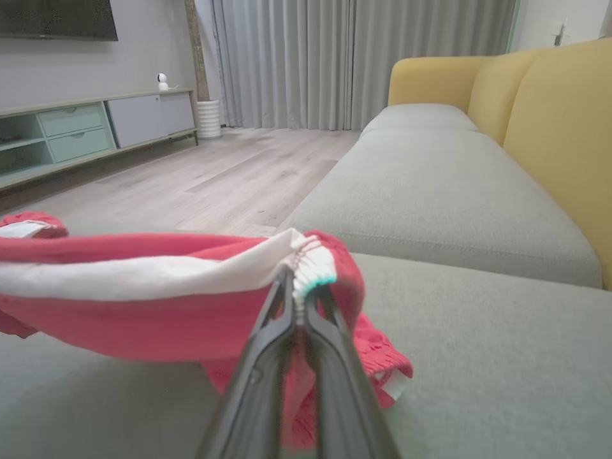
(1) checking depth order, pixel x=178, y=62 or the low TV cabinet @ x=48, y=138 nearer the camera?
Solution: The low TV cabinet @ x=48, y=138, it seems.
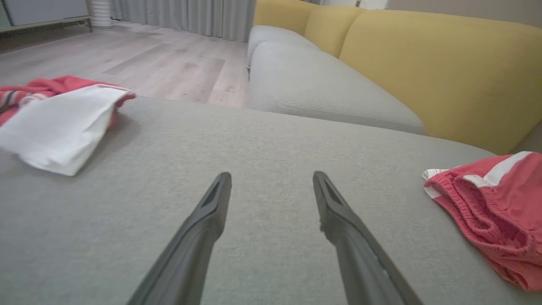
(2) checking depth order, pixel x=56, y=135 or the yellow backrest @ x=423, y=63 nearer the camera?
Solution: Pixel x=56, y=135, it seems.
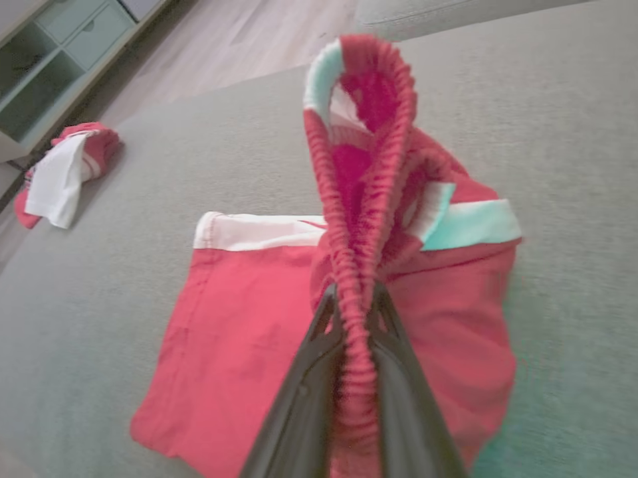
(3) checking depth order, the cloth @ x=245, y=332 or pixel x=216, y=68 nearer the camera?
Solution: The cloth @ x=245, y=332, it seems.
